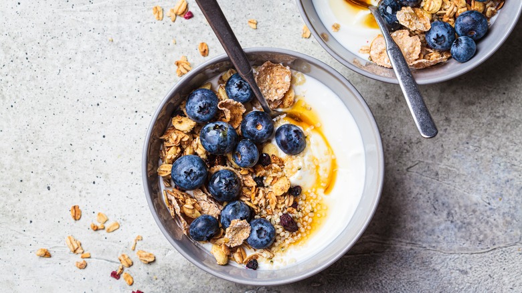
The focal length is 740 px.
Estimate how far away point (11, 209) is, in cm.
43.4
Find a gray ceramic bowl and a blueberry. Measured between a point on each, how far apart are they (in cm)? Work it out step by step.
Gray ceramic bowl: at (349, 229), depth ≈ 38.9 cm
Blueberry: at (218, 138), depth ≈ 36.8 cm
Offset across the image ≈ 8.3 cm
Depth offset = 38.9 - 36.8 = 2.1 cm
Total distance = √(offset across the image² + depth offset²) = √(8.3² + 2.1²) = 8.6 cm
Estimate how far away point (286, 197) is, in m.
0.383
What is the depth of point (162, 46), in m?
0.423
